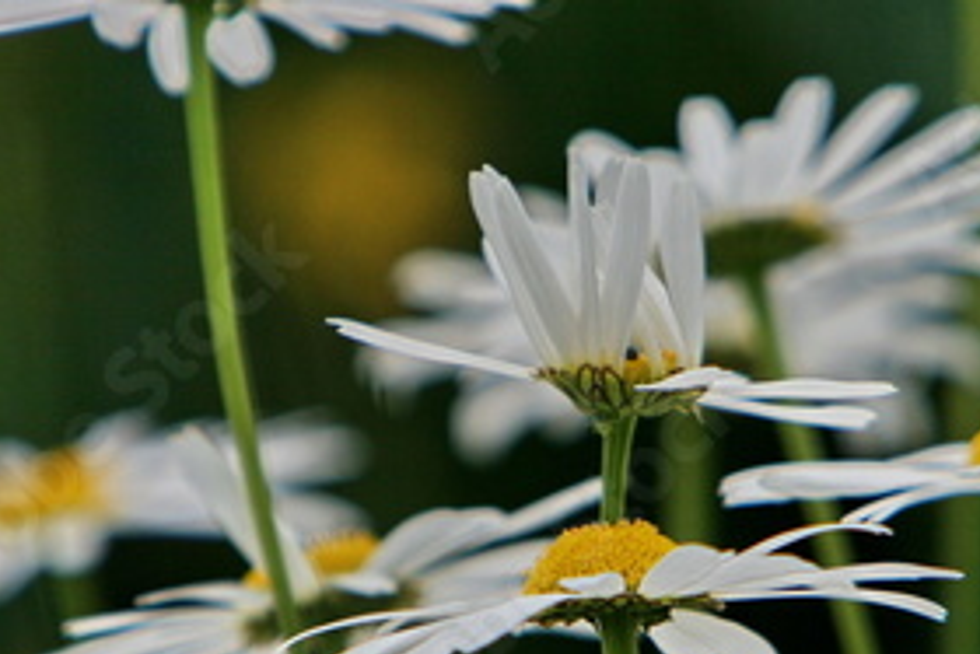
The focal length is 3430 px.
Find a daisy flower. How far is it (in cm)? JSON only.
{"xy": [638, 592], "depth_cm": 26.8}
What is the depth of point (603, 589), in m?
0.26
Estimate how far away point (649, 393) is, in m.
0.28
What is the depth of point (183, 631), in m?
0.34
